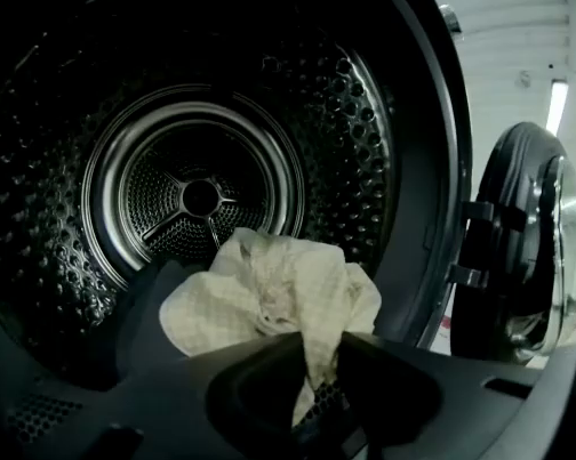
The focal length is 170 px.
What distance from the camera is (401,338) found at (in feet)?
0.394

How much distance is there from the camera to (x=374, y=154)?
279 mm

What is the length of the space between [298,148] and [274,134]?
0.261 ft

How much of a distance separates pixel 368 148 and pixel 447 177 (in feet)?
0.658

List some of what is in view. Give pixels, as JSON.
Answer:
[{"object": "cream cloth", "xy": [272, 296]}]

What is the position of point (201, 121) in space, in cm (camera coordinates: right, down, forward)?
(-23.0, -28.3, 40.6)

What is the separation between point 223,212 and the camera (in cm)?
47.0

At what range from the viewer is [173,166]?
399mm

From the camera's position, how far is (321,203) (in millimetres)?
457

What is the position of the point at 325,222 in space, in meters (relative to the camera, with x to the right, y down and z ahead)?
(0.096, -0.022, 0.441)

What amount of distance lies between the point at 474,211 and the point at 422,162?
0.073 m

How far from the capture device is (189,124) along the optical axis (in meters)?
0.397

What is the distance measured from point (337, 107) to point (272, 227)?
35.4cm

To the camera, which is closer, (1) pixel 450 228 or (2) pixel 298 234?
(1) pixel 450 228

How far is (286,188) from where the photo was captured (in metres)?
0.514

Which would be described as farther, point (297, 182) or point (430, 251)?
point (297, 182)

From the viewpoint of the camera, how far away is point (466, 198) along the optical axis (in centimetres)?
12.0

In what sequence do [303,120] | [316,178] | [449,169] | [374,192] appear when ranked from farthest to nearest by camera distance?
[316,178] > [303,120] > [374,192] > [449,169]
